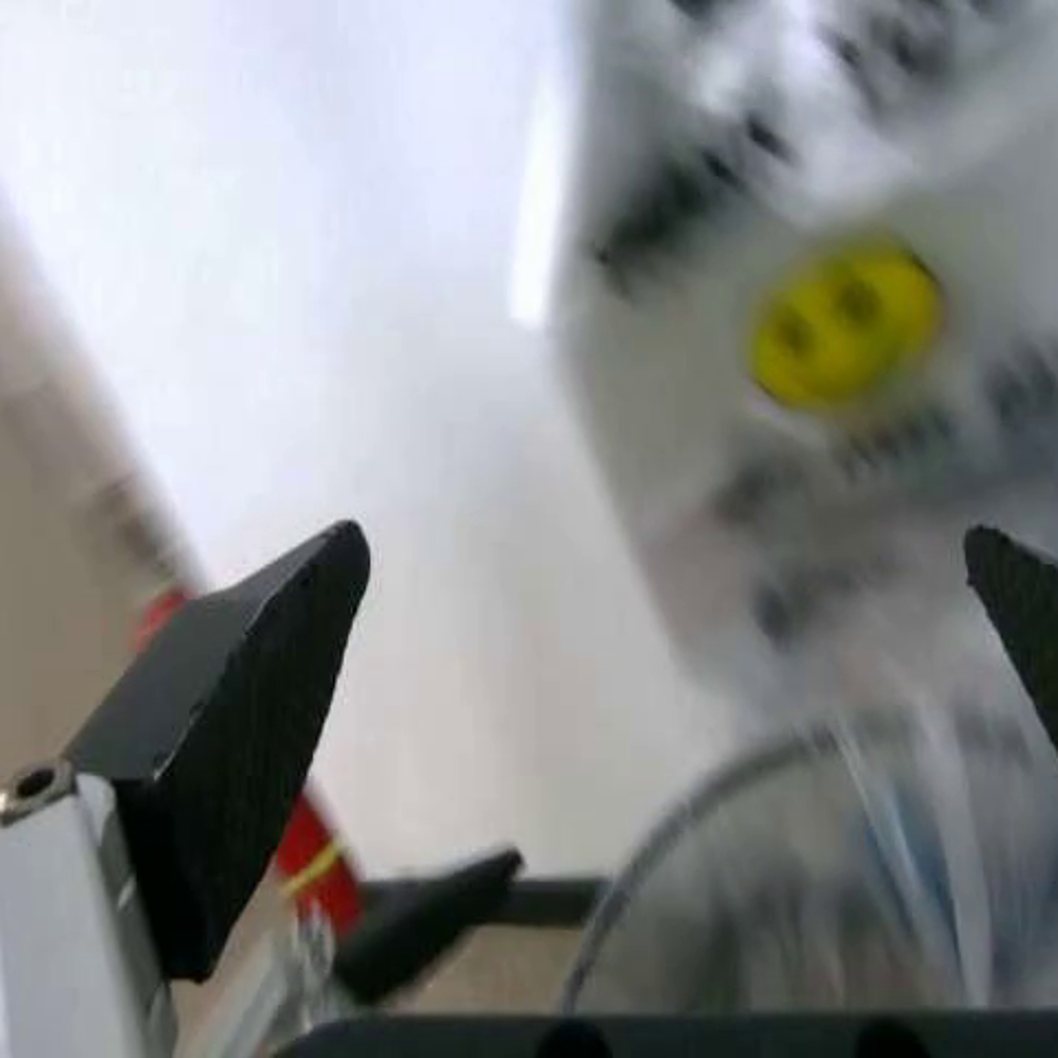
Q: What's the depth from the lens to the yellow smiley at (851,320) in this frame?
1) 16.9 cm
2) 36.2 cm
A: 2) 36.2 cm
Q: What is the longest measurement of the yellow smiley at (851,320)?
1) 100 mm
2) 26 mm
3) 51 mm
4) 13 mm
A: 1) 100 mm
